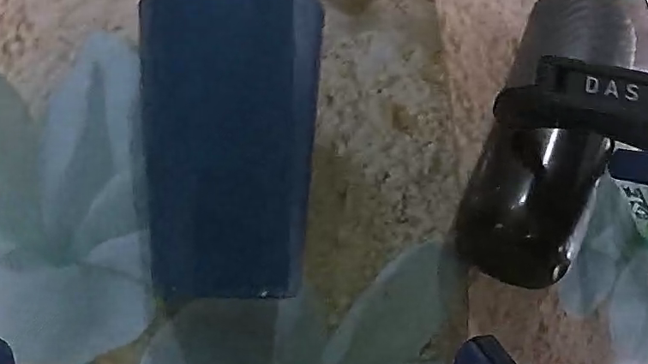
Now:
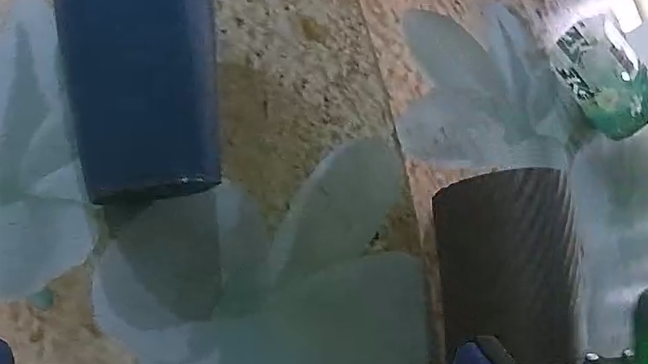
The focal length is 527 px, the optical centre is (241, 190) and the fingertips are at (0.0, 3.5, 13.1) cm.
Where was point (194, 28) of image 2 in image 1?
[297, 123]
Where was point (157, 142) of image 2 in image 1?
[241, 247]
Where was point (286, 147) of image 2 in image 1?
[358, 245]
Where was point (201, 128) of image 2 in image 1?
[289, 238]
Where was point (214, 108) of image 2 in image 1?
[306, 214]
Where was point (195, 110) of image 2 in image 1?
[286, 217]
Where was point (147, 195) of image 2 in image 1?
[218, 296]
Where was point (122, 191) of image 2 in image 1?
[195, 294]
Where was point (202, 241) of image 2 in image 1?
[260, 333]
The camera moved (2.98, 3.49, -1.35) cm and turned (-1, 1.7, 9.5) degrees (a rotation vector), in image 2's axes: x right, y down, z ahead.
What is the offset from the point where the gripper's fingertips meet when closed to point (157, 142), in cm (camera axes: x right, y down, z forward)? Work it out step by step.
Match in image 1: (241, 247)
Lens distortion: small
With the camera's turn undone = (241, 247) rotated by (1, -1.7, -9.5) degrees = (234, 238)
Disparity in y = 238 - 142 = 96 px
Pixels from centre = 238 - 190 = 48 px
Depth = (focal length * move down - pixels from centre * move ahead) / disparity = (527 * 3.49 - 48 * (-1.35)) / 96 = (1839.23 - (-64.8)) / 96 = 1904.03 / 96 = 19.8 cm
Right of the camera = (x - centre x) * depth / focal length = (157 - 241) * 19.8 / 527 = -3.2 cm
Down from the camera = (y - centre y) * depth / focal length = (142 - 190) * 19.8 / 527 = -1.8 cm
Offset = (right, down, depth) - fingertips = (-3.2, -1.8, 19.8) - (0.0, 3.5, 13.1) = (-3.2, -5.3, 6.7) cm
Would closing now pinch that exact spot? no
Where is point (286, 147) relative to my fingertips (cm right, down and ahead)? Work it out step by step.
Match in image 1: (358, 245)
Lens distortion: small
With the camera's turn undone = (358, 245) rotated by (1, -1.7, -9.5) degrees = (348, 217)
Disparity in y = 217 - 147 = 70 px
Pixels from centre = 217 - 190 = 27 px
Depth = (focal length * move down - pixels from centre * move ahead) / disparity = (527 * 3.49 - 27 * (-1.35)) / 70 = (1839.23 - (-36.45)) / 70 = 1875.68 / 70 = 26.8 cm
Right of the camera = (x - centre x) * depth / focal length = (286 - 241) * 26.8 / 527 = 2.3 cm
Down from the camera = (y - centre y) * depth / focal length = (147 - 190) * 26.8 / 527 = -2.2 cm
Offset = (right, down, depth) - fingertips = (2.3, -2.2, 26.8) - (0.0, 3.5, 13.1) = (2.3, -5.7, 13.7) cm
Would closing now pinch that exact spot? no
